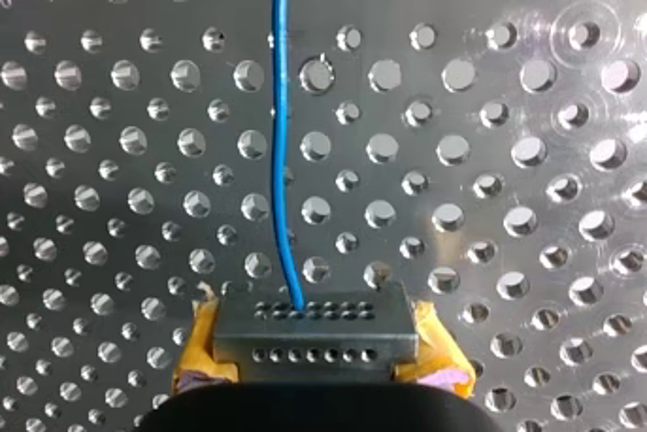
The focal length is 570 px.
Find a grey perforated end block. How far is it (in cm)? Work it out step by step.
Position in the image: (338, 342)
Edge pixels: (215, 338), (413, 331)
Apparent size = √((413 − 215)² + (338 − 331)²) = 198 px
Physical size ≈ 3.8 cm
Depth = focal length × physical size / apparent size = 570 × 3.8 / 198 = 10.9 cm
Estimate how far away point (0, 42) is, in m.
0.182
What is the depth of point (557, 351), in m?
0.174
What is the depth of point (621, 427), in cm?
17.8
